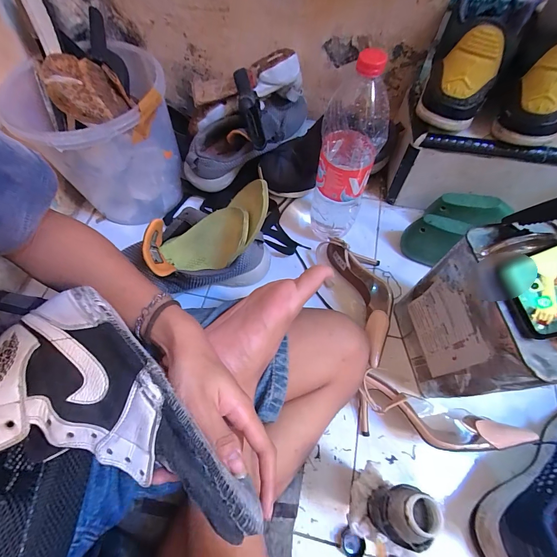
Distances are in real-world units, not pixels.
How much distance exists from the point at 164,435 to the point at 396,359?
406 mm

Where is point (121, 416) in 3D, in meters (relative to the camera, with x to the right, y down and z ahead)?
(-0.116, 0.101, 0.219)

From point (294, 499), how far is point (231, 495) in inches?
10.20

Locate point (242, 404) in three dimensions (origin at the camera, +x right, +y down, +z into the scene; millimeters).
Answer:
(-32, 113, 266)

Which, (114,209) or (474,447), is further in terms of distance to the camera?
(114,209)

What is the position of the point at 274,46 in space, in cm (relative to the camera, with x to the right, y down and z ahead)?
(-0.8, -44.1, 56.7)

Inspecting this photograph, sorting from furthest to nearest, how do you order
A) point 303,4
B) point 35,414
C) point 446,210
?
point 446,210 → point 303,4 → point 35,414

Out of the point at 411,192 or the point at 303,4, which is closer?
the point at 303,4

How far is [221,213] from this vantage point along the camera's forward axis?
1.605 feet

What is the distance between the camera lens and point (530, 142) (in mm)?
467

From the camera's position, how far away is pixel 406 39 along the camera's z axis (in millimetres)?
517

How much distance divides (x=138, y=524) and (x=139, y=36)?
84.7cm

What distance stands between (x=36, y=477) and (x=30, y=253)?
0.733 feet

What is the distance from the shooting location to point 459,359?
14.94 inches

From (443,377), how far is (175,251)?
475mm

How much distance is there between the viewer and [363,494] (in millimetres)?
342

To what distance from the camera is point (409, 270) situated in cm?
55.9

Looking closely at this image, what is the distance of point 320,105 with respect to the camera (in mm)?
666

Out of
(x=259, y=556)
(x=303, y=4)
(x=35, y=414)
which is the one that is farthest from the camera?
(x=303, y=4)

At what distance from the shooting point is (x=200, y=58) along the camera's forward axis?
0.62 m

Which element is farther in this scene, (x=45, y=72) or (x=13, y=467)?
(x=45, y=72)

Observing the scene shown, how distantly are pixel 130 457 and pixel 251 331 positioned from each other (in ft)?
0.51

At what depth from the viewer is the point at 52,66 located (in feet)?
1.24
